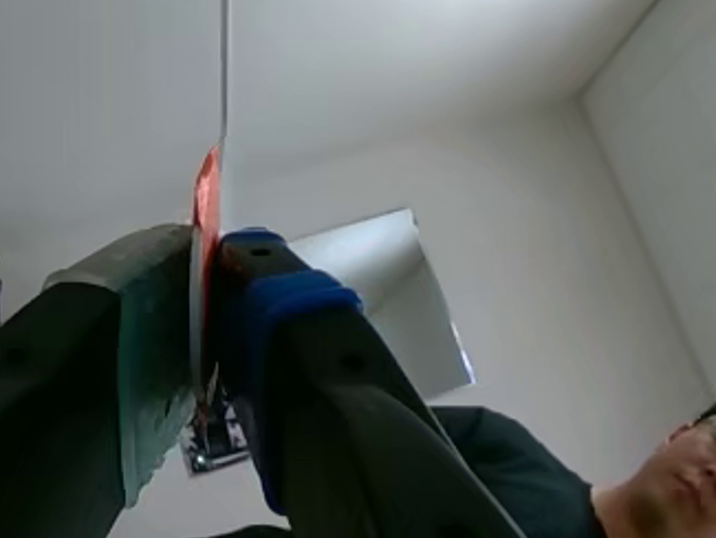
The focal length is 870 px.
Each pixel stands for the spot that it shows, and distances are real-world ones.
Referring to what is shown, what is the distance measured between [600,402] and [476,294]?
19.26 inches

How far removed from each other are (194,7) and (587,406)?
1701 mm

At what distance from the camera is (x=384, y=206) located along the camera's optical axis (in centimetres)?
266.9

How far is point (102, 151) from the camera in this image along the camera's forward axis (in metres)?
2.08

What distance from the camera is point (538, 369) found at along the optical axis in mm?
2663

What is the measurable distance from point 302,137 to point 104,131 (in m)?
0.60

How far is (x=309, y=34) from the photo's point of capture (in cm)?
188.0

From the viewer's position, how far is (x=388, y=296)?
9.883 feet

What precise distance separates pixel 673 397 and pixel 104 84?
75.25 inches

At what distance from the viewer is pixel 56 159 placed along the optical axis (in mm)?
2054

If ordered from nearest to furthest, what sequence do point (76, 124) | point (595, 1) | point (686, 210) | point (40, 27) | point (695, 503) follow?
point (695, 503) < point (40, 27) < point (76, 124) < point (595, 1) < point (686, 210)

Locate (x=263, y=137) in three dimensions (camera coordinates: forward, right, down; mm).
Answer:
(2315, -258, -354)

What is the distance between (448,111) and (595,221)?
0.61m

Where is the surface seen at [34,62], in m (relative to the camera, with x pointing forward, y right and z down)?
(1.637, -0.636, -0.404)

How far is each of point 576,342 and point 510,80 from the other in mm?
824

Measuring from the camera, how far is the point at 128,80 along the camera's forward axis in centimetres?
180.7

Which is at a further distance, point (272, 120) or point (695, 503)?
point (272, 120)

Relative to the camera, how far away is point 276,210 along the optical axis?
262.2cm

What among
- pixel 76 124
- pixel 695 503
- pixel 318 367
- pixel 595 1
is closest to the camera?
pixel 318 367

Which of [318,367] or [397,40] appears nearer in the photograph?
[318,367]

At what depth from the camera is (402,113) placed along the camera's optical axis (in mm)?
2457

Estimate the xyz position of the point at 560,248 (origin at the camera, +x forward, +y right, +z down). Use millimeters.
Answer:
(2727, 623, -66)

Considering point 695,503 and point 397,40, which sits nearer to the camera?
point 695,503
